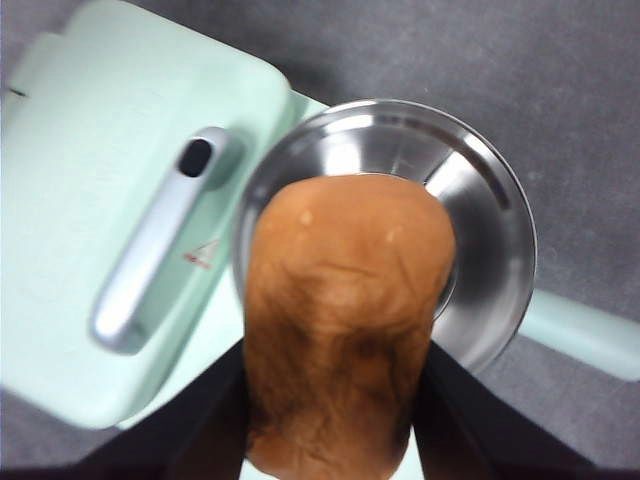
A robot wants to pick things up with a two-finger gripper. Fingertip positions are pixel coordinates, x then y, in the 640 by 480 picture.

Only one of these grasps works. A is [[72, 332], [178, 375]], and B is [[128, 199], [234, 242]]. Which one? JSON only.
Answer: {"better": "B", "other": "slips"}

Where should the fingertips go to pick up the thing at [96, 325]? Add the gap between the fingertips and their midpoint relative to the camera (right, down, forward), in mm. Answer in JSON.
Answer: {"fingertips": [[121, 219], [225, 255]], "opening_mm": 67, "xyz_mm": [-90, -1, 262]}

